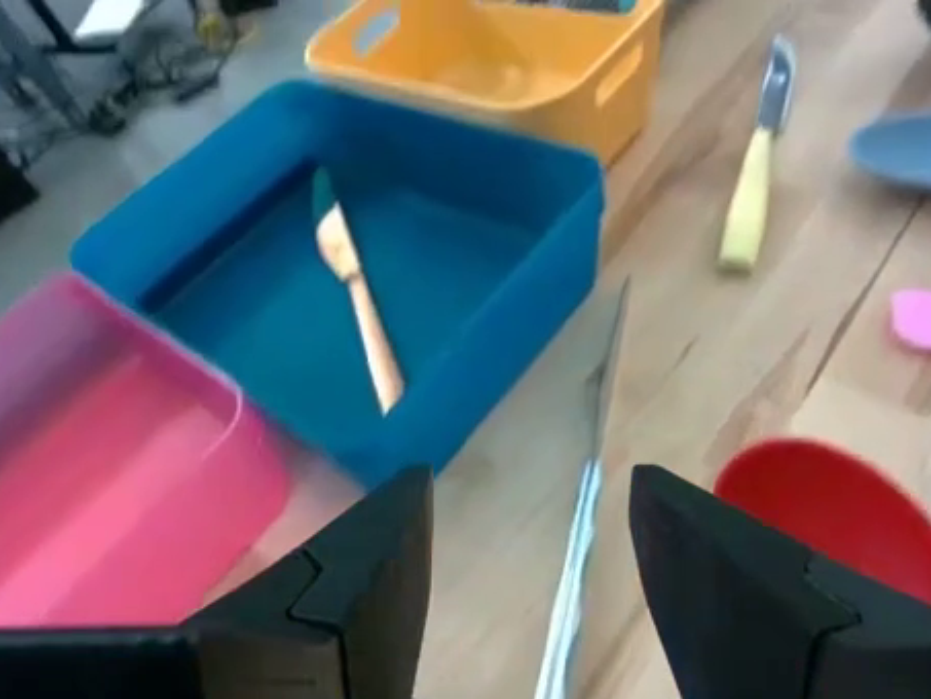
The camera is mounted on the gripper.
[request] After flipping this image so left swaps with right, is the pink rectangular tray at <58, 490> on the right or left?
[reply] Right
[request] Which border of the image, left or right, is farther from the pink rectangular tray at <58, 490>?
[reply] Right
